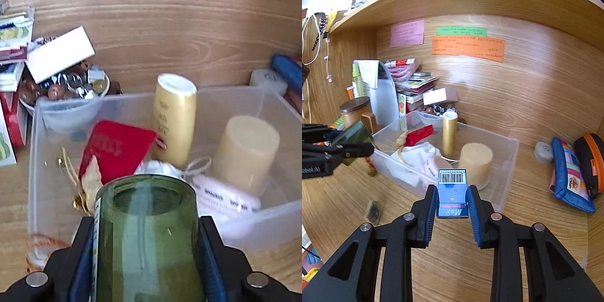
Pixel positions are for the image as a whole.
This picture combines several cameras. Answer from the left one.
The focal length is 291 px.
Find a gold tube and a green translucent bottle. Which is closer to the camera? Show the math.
Gold tube: at (175, 117), depth ≈ 24.3 cm
Green translucent bottle: at (150, 262), depth ≈ 8.4 cm
Compare the depths: 8.4 < 24.3
Answer: green translucent bottle
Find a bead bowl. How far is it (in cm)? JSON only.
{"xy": [69, 92], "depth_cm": 30.4}
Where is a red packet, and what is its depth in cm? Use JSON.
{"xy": [118, 145], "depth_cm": 24.1}
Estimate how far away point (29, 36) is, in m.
0.242
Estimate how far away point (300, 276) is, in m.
0.222
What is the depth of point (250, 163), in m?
0.246
